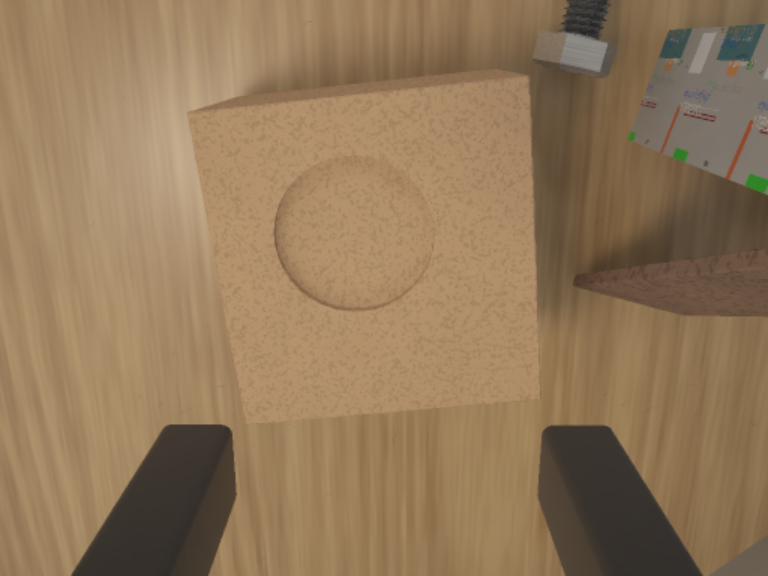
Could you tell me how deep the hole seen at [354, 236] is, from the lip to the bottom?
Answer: approx. 0.3 centimeters
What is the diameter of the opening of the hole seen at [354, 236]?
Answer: approx. 4.9 centimeters
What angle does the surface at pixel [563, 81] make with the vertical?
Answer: approx. 90°
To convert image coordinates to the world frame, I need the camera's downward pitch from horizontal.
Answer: approx. 71°
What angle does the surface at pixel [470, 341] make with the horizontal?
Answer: approx. 0°
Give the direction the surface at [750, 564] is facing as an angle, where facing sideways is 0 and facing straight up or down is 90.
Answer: approx. 0°
